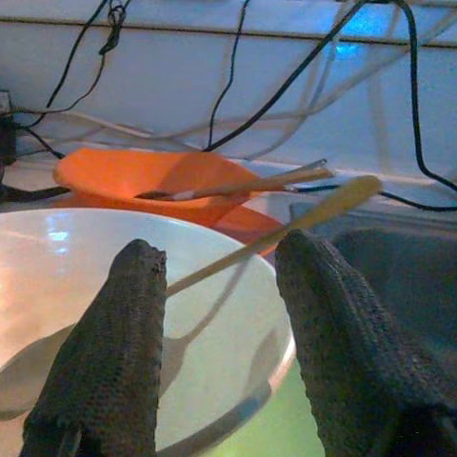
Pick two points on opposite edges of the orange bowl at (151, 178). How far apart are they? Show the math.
True span ≈ 17.9 cm
Endpoints: (58, 163), (250, 196)
Span in pixels = √((250 − 58)² + (196 − 163)²) = 195 px
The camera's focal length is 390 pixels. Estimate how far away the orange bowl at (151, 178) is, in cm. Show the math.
Depth = focal length × true span ÷ span in pixels = 390 × 17.9 ÷ 195 = 35.8 cm
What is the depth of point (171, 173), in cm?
41.8
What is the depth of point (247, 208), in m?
0.398
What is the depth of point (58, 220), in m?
0.193
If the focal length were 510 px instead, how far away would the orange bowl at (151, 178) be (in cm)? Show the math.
Depth = focal length × true span ÷ span in pixels = 510 × 17.9 ÷ 195 = 46.8 cm
